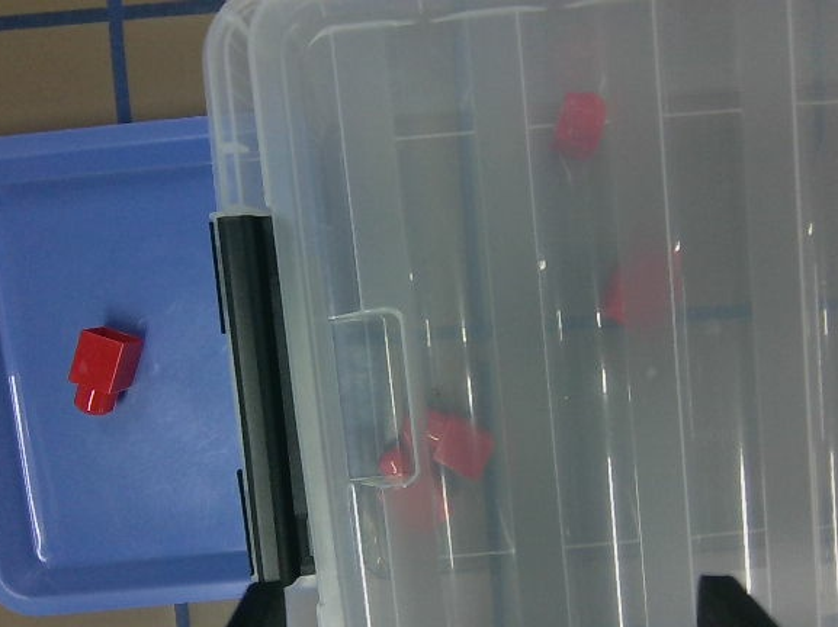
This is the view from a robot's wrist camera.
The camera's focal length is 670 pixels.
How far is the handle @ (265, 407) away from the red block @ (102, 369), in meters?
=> I'd say 0.200 meters.
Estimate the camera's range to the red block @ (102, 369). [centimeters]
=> 45.0 centimeters or so.
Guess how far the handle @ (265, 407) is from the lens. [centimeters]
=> That's 31.1 centimeters.
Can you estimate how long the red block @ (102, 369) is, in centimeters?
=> close to 6.0 centimeters
